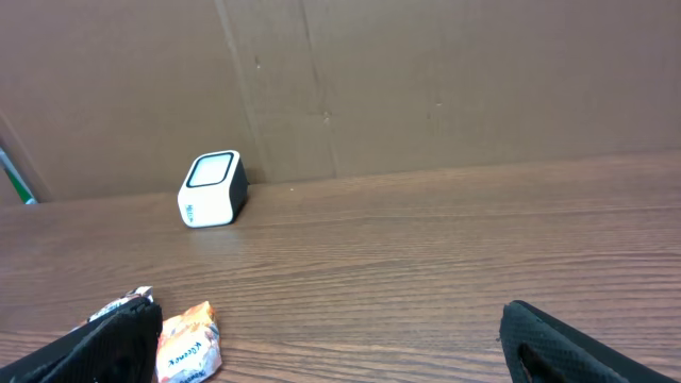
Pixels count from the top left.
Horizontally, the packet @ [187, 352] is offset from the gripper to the left.
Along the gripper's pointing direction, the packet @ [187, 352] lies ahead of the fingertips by 138 mm.
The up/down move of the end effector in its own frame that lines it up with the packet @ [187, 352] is 179 mm down.
